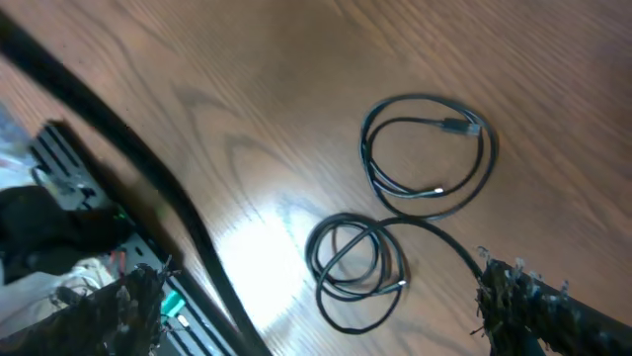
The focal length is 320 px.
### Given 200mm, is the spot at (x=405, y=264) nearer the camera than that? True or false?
false

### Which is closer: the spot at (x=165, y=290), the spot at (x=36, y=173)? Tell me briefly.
The spot at (x=165, y=290), it seems.

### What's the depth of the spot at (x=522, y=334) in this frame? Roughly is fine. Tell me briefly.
Approximately 70mm.

